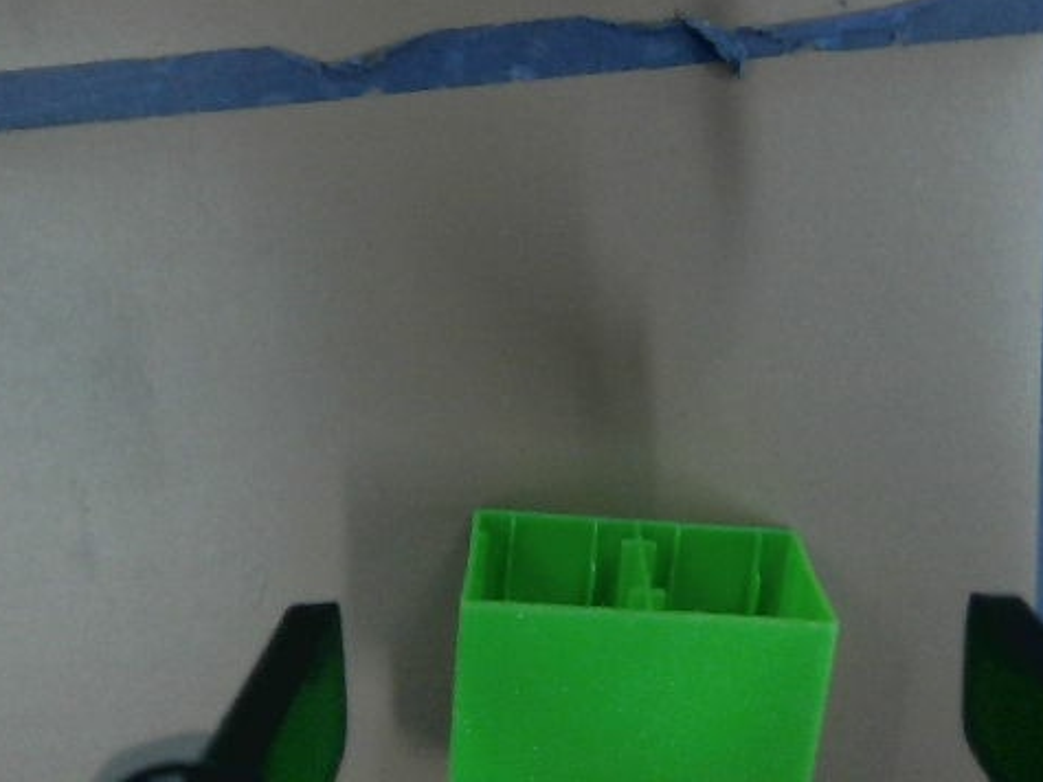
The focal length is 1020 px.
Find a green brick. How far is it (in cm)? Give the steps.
Location: (635, 651)
Opposite edges: (457, 645), (830, 665)
Size in the image = √((830 − 457)² + (665 − 645)²) = 374 px
True size ≈ 6.0 cm
Depth = focal length × true size / size in the image = 1020 × 6.0 / 374 = 16.4 cm
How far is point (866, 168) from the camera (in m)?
0.180
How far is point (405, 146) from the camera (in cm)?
17.7
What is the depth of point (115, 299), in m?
0.182
